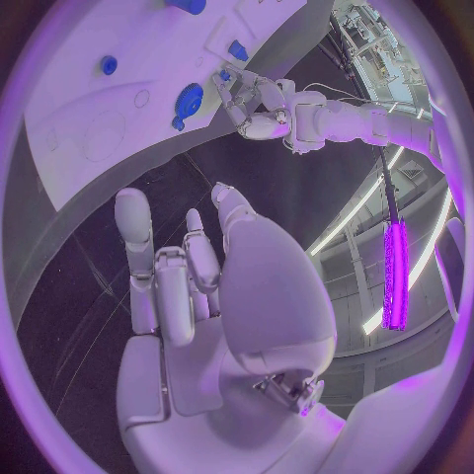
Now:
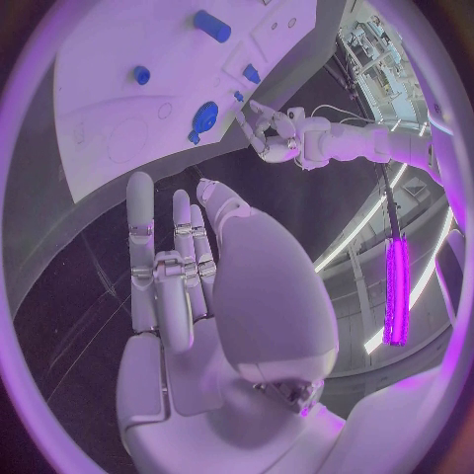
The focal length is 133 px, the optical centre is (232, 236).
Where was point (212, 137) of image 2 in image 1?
[199, 122]
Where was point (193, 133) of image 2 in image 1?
[176, 119]
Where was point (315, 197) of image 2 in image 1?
[311, 180]
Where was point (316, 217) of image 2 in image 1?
[312, 200]
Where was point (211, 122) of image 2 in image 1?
[196, 106]
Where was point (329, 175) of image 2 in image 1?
[325, 157]
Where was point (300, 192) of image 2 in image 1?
[295, 174]
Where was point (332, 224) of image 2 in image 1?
[328, 206]
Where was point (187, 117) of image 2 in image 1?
[168, 102]
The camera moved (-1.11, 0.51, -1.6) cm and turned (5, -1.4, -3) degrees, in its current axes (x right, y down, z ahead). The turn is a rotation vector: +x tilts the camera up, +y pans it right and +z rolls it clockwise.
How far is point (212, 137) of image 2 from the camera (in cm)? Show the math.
Match in image 1: (199, 122)
Lens distortion: too large to triangulate
Depth ≈ 34.3 cm
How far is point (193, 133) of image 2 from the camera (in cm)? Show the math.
Match in image 1: (176, 119)
Lens distortion: too large to triangulate
Depth ≈ 24.0 cm
